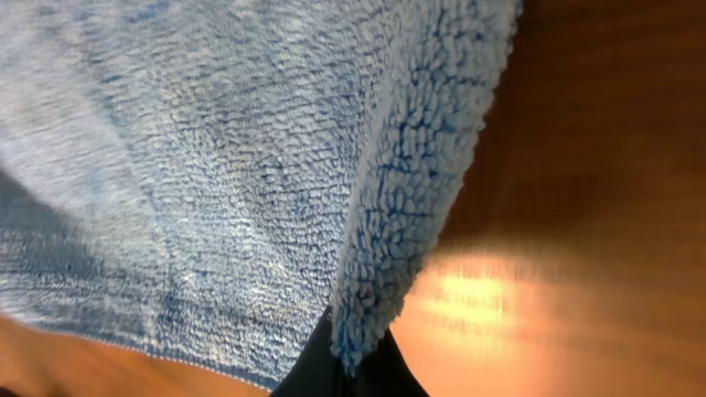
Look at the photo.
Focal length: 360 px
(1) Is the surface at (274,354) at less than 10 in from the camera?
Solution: yes
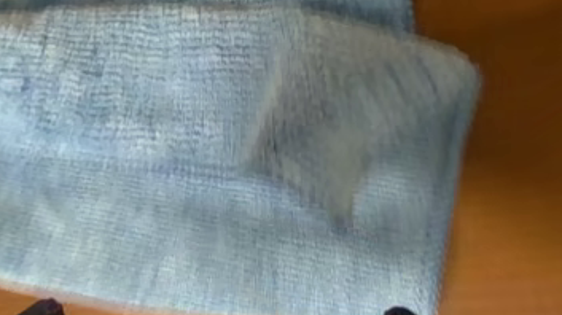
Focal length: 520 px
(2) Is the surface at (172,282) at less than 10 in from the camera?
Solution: yes
